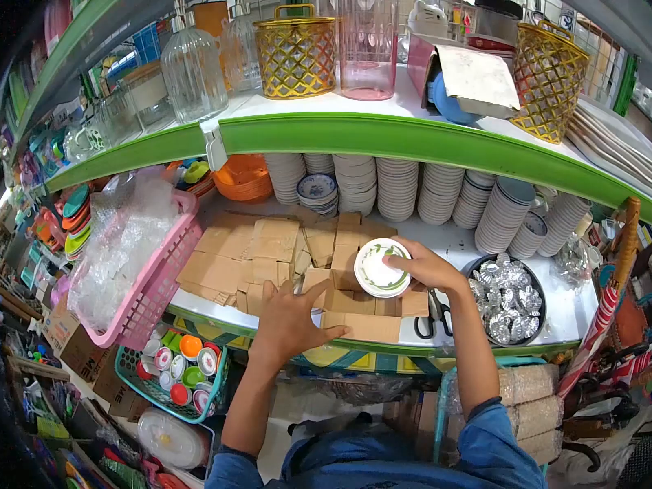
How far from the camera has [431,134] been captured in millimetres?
203

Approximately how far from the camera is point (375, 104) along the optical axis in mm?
232

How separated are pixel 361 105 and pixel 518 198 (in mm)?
371

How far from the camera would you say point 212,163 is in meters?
0.247

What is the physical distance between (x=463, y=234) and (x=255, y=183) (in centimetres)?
53.0

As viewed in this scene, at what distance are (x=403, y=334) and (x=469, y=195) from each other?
1.077 feet

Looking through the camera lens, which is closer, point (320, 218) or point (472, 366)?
point (472, 366)

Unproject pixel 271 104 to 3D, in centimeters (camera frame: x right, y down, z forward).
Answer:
(-6.7, -16.3, 25.5)

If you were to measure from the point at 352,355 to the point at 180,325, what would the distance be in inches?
19.39

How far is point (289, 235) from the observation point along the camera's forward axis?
47.9 cm

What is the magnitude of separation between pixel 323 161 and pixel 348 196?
13.6 cm

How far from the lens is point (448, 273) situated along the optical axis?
333mm

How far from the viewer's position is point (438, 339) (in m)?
0.412

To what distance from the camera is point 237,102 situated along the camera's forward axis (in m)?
0.288

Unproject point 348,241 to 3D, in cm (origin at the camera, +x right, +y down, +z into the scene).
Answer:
(4.4, -0.7, 49.6)

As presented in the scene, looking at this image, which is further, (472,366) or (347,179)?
(347,179)

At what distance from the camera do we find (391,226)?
56.9cm

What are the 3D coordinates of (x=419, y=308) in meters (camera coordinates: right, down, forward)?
(0.149, 0.103, 0.372)

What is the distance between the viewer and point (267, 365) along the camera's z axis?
28.2 cm

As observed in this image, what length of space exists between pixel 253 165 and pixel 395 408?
3.366 feet
